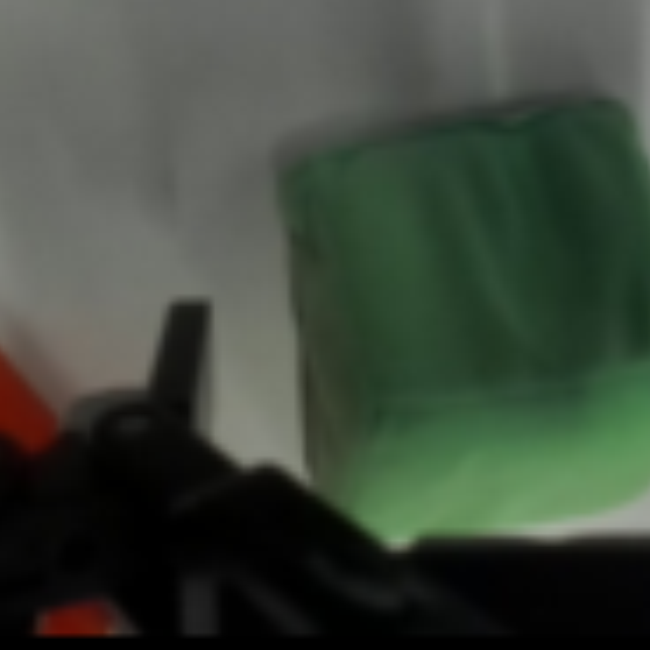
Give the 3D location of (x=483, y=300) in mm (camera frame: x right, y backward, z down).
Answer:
(31, -170, -5)

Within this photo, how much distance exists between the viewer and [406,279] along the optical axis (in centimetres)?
17.0

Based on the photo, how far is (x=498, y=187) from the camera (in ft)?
0.584

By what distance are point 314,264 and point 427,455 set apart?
4.4 cm

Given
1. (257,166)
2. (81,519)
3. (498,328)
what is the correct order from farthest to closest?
1. (257,166)
2. (498,328)
3. (81,519)

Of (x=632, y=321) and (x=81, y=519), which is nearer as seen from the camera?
(x=81, y=519)

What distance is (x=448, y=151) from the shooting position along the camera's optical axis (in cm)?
18.1

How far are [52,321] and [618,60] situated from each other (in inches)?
5.67

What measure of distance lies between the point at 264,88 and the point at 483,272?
0.063 metres

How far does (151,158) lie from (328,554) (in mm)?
125

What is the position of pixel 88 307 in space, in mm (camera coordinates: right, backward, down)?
(-54, -196, -4)

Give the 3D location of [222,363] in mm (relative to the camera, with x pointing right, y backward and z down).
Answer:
(-25, -206, 9)

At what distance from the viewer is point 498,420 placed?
169mm

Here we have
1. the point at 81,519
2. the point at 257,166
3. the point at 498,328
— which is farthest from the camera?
the point at 257,166

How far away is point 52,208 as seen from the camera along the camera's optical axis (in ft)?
0.612

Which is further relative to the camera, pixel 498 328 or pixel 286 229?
pixel 286 229

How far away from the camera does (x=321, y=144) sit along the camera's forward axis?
191 mm

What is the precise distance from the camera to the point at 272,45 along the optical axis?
0.594 ft

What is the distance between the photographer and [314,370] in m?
0.188

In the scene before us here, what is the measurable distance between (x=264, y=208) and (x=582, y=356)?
75 mm

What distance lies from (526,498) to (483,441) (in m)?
0.022

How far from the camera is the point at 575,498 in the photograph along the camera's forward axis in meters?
0.188
